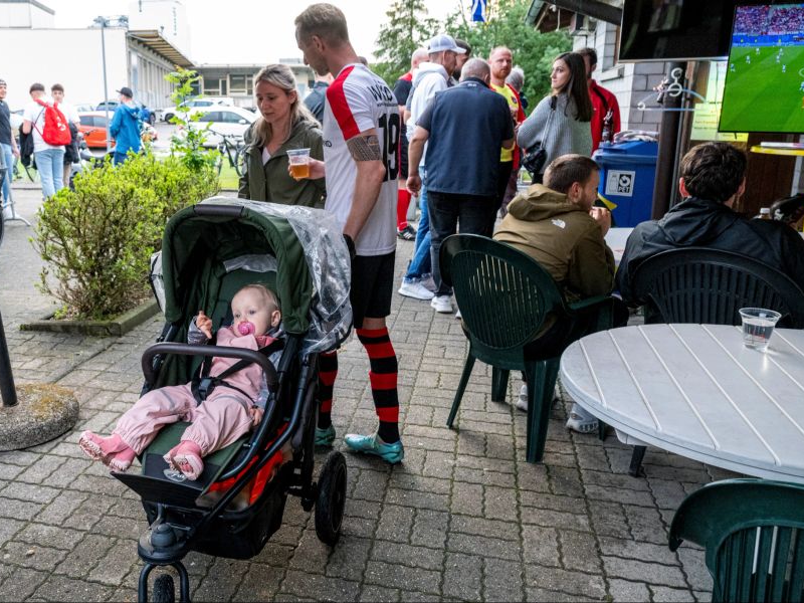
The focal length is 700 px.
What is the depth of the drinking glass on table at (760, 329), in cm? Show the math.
Edges: (760, 308), (760, 350)
Real span ≈ 14.2 cm
Span in the image = 350 - 308 = 42 px
Depth = focal length * real span / span in the image = 700 * 14.2 / 42 = 236.7 cm
